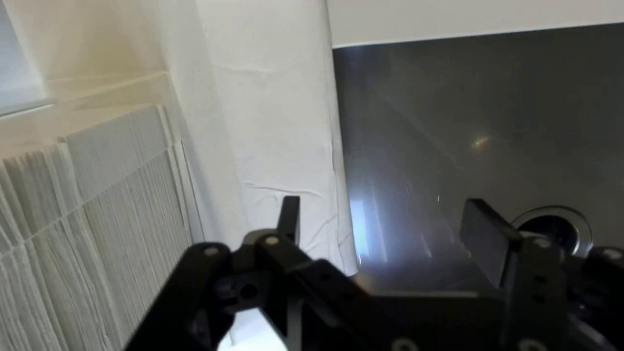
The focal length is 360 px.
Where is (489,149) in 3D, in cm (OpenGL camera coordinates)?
(20.8, 3.3, -42.8)

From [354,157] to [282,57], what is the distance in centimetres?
23.0

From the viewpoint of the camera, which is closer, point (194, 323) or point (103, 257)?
point (194, 323)

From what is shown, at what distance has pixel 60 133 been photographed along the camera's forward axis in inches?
7.17

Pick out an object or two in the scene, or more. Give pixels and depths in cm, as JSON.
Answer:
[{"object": "rectangular stainless-steel sink", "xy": [419, 122], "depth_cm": 42.2}, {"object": "folded white sheet", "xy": [287, 122], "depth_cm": 25.0}]

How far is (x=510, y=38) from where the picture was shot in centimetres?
37.6

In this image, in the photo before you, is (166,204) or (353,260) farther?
(353,260)

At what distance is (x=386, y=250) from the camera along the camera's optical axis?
19.50 inches

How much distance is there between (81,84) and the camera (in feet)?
0.853

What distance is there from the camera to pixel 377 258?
0.501 meters

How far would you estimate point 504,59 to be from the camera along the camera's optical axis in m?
0.386

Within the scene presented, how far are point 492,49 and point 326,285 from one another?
38.4 cm

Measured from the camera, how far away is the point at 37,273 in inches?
6.36

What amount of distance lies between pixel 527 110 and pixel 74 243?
0.441m

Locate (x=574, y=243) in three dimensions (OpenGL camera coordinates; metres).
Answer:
(0.343, -0.088, -0.474)

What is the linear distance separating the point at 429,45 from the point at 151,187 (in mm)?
313

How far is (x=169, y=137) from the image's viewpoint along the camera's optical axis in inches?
10.13

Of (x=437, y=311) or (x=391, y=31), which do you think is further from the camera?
(x=391, y=31)
